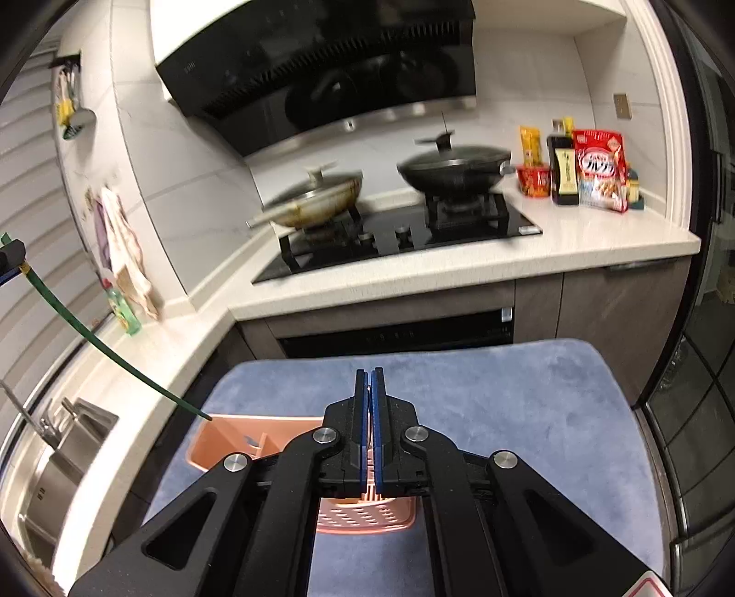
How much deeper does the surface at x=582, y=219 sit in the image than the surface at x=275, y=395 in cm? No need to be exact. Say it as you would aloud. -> Thirteen centimetres
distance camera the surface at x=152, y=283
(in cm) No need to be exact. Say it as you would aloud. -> Sixty-seven centimetres
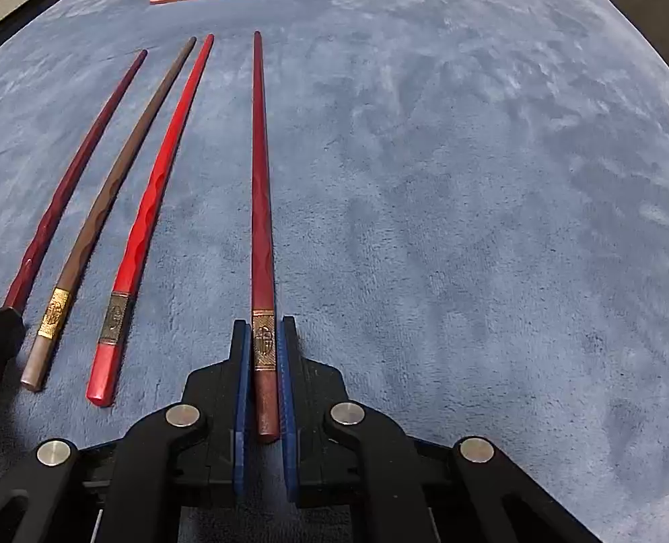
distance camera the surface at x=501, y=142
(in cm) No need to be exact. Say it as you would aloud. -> Seventeen centimetres
